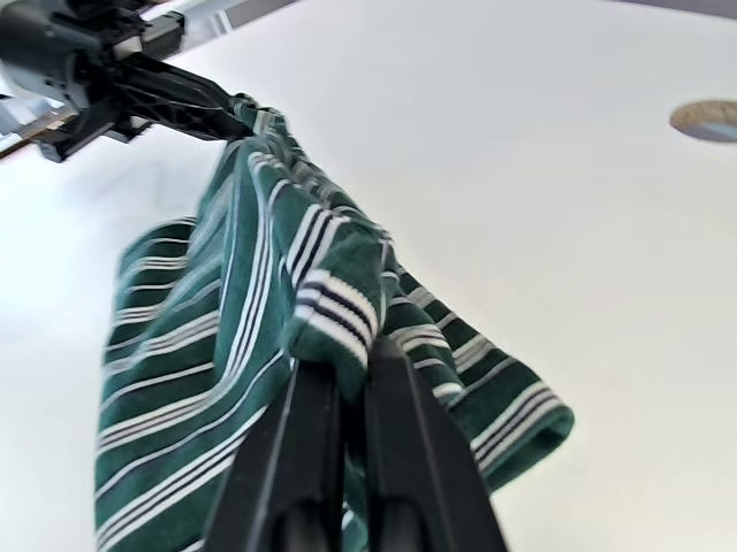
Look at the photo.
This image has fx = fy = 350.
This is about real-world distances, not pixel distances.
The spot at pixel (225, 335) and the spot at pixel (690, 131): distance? Straight line: 31.1 cm.
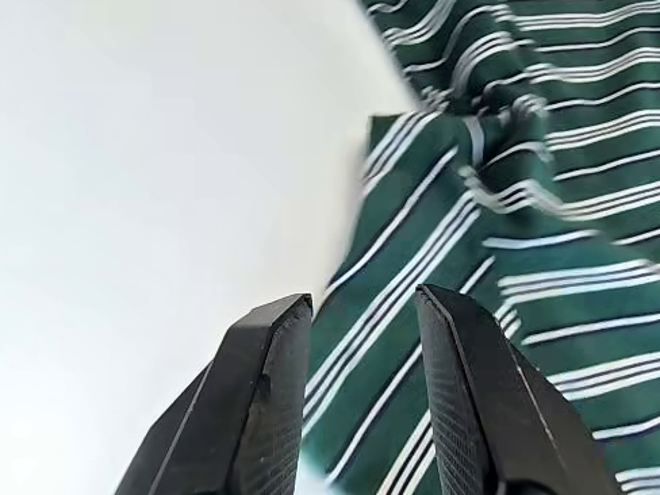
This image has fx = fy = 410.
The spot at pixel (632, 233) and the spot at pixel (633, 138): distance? Straight line: 6.2 cm.
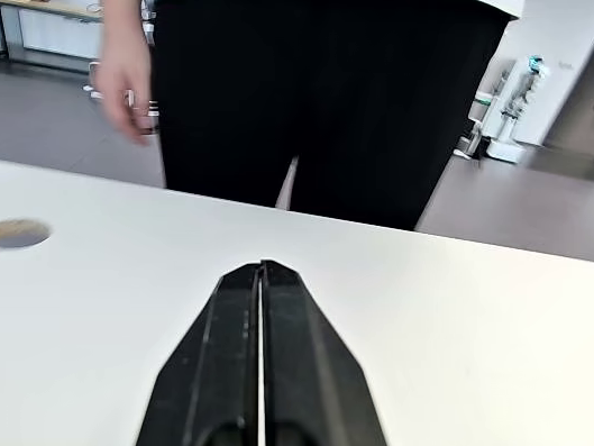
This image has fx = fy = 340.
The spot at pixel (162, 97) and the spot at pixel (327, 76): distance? Straight line: 19.4 cm.
